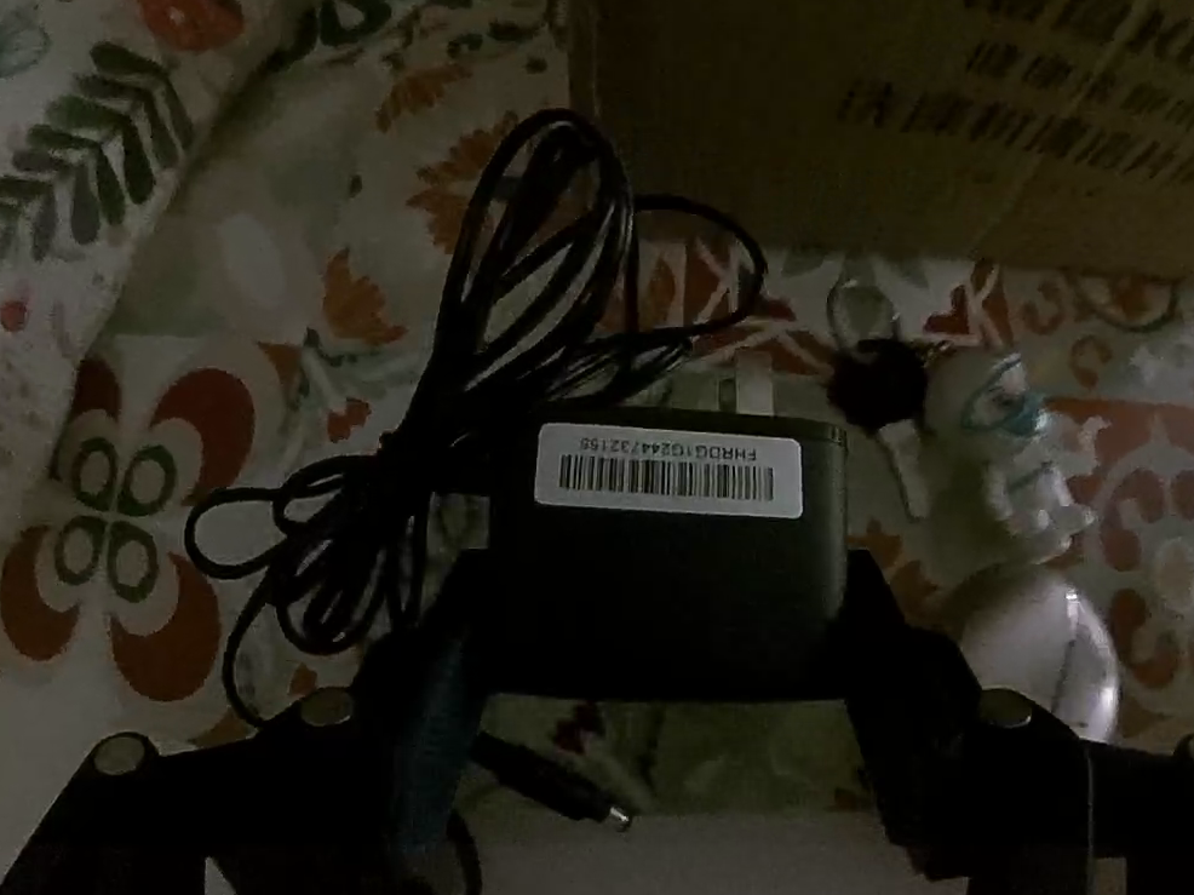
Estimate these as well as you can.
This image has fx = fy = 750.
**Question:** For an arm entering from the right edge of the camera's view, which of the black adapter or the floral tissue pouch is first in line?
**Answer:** The black adapter

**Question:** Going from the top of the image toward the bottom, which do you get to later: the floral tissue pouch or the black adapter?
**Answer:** The black adapter

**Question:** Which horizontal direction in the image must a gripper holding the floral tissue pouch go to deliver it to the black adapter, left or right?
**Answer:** Right

